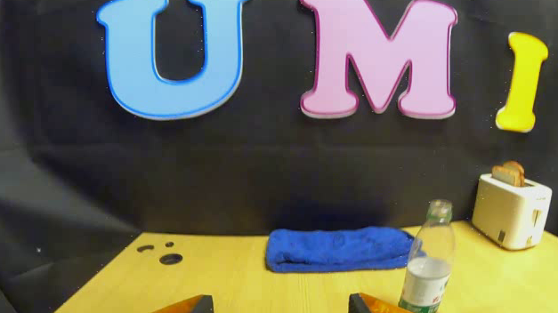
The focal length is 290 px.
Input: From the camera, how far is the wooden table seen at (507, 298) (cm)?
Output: 33.5
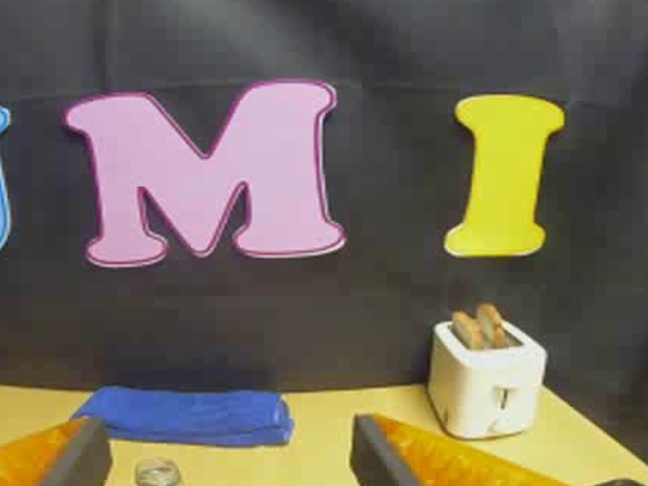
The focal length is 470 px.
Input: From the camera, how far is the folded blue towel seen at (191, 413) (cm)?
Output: 65.3
